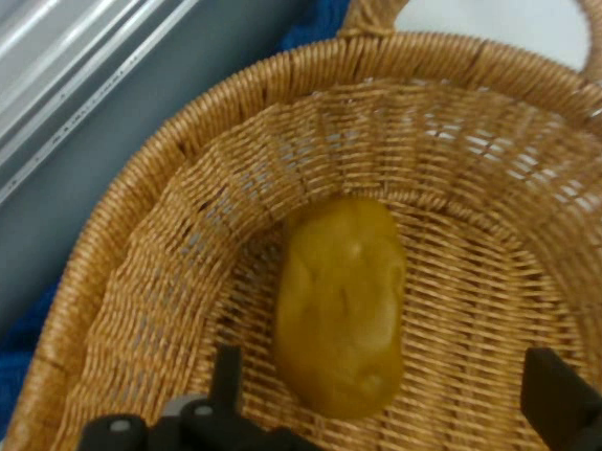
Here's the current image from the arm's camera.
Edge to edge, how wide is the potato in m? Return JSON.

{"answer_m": 0.049}

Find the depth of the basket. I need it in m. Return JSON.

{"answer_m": 0.268}

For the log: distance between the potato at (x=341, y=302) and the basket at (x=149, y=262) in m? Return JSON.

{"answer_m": 0.084}

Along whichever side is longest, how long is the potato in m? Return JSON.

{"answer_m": 0.089}

